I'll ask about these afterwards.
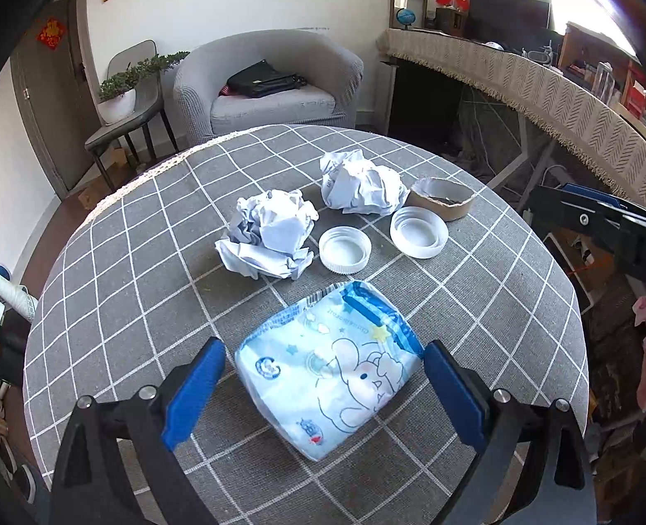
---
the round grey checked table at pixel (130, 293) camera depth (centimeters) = 13.8
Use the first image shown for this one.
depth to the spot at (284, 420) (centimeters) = 8.3
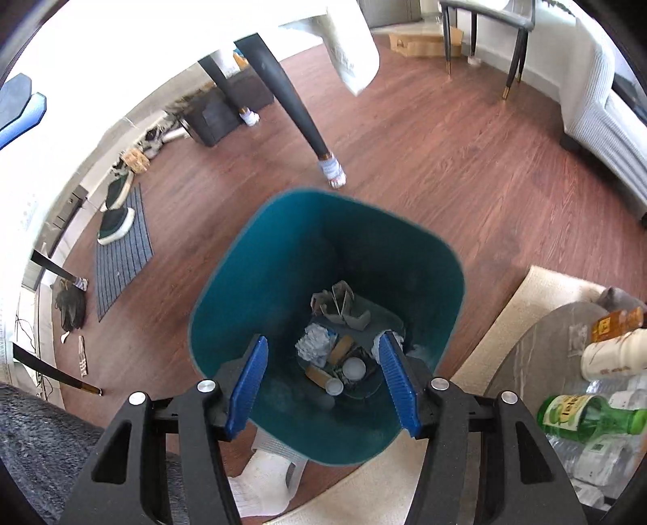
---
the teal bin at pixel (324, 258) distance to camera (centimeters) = 38.1
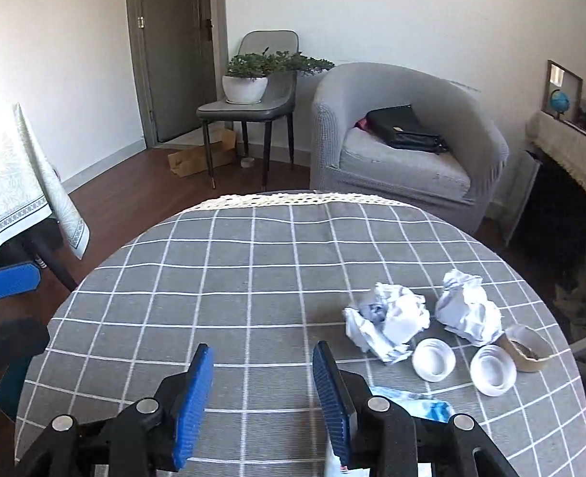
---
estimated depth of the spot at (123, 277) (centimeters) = 23.4
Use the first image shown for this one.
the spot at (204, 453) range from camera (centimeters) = 8.6
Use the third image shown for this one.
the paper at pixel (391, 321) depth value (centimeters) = 17.1
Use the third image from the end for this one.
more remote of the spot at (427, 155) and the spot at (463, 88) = spot at (463, 88)
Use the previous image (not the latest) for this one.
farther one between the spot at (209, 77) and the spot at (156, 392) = spot at (209, 77)
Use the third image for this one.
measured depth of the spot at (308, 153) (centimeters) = 168.7
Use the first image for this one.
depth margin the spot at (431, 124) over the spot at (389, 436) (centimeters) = 116.1
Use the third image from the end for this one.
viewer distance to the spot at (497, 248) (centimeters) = 16.2
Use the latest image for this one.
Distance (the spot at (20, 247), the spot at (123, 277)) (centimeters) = 119.5
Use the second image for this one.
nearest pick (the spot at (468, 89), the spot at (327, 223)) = spot at (327, 223)
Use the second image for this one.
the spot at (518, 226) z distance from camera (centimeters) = 46.6
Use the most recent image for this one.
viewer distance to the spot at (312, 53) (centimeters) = 136.6
